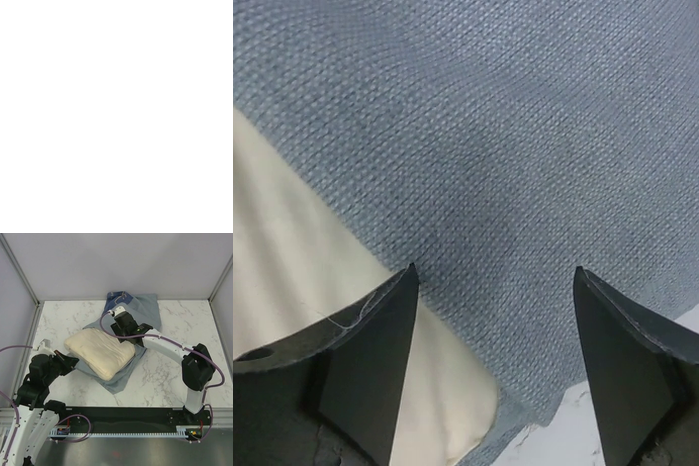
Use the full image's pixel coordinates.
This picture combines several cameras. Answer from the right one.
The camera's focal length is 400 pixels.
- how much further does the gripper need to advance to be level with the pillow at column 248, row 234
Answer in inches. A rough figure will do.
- Roughly 1 in.
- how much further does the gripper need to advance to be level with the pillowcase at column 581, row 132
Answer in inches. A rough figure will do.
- Roughly 3 in.
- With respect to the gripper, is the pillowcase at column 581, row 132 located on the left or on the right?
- Right, that's it.
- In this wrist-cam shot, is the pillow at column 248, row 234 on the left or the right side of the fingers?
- Going by the photo, left.
